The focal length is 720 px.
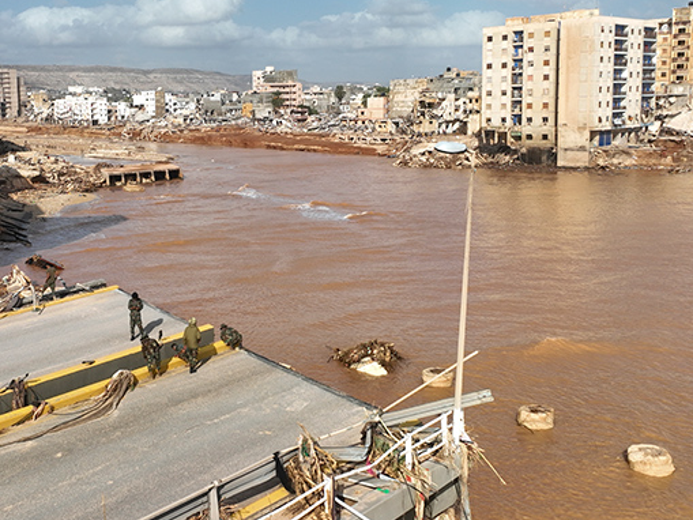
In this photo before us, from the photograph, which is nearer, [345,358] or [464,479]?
[464,479]

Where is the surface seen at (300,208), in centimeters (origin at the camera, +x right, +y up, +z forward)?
(-361, 392, 5526)

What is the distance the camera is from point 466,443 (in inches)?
408

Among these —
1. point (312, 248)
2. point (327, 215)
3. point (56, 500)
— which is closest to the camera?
point (56, 500)

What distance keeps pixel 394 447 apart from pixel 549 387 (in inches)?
512

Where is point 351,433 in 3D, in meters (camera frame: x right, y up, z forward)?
(0.06, -2.57, 10.89)

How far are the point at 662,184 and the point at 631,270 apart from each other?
127 ft

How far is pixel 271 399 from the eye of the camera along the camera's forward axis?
12211mm

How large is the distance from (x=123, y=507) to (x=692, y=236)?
42.4m

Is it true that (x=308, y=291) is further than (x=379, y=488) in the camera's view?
Yes

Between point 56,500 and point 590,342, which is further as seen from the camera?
point 590,342

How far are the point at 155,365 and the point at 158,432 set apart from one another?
2.20 m

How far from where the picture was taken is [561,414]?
19.7 m

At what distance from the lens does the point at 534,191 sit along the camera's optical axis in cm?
6693

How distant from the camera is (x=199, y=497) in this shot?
826 cm

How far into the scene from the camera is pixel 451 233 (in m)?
45.3

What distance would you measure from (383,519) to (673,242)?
37.8 metres

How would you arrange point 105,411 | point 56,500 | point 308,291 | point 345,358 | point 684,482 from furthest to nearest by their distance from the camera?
point 308,291 → point 345,358 → point 684,482 → point 105,411 → point 56,500

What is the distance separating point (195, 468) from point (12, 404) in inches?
139

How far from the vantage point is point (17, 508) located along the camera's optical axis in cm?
890

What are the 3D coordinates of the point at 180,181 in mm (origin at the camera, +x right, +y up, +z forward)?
(-17780, 8367, 75668)

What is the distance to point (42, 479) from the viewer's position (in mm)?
9595

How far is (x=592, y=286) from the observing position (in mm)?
32726
